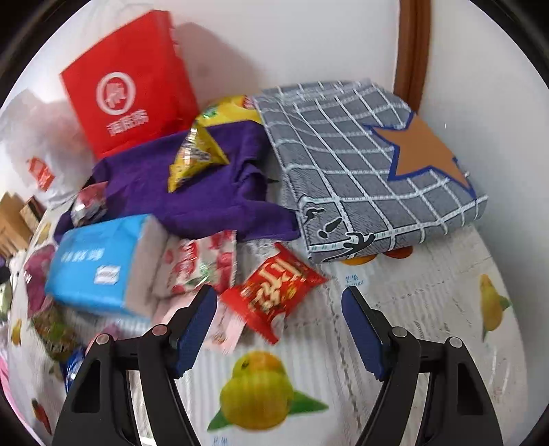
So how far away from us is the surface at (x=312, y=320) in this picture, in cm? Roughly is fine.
Roughly 15 cm

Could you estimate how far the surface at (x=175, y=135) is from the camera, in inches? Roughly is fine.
Roughly 12 in

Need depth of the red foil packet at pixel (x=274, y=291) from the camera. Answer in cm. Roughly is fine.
Roughly 14 cm

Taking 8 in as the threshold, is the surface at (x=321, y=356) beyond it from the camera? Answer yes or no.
No

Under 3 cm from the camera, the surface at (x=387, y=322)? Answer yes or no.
No

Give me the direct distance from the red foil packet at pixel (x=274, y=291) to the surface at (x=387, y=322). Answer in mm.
Roughly 85 mm

